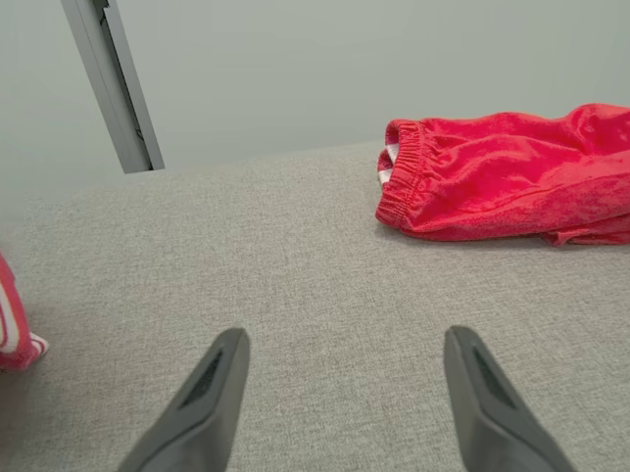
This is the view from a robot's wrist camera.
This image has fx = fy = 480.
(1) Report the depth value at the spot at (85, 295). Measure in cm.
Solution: 26.9
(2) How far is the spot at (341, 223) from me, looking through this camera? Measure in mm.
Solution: 314
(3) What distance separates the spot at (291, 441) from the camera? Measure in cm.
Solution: 18.3
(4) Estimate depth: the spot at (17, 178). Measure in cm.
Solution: 73.6
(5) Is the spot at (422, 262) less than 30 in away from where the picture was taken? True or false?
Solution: true
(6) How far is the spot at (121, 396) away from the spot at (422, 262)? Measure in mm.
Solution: 165
